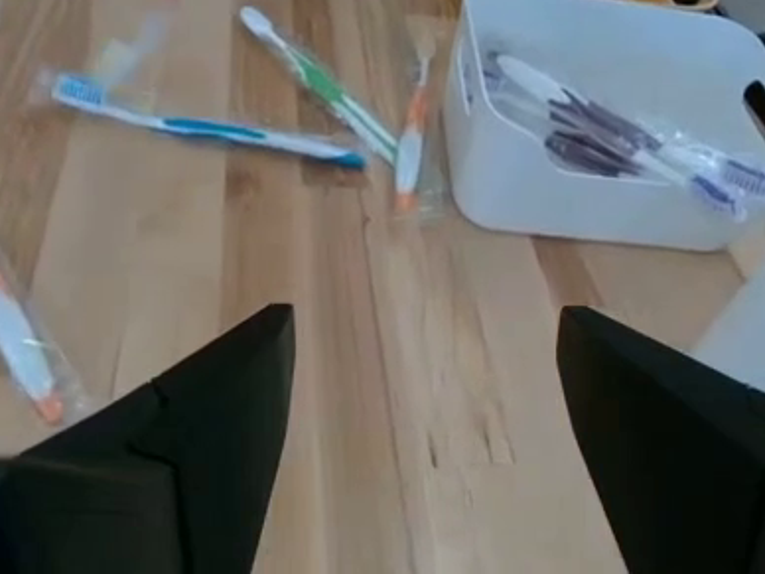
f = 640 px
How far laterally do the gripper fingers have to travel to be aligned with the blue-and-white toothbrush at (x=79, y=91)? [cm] 18.1 cm left, roughly.
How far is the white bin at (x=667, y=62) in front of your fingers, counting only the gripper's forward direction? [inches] Around 13.5 in forward.
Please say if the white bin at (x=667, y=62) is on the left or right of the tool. right
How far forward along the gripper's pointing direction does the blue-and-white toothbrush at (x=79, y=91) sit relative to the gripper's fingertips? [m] 0.288 m more.
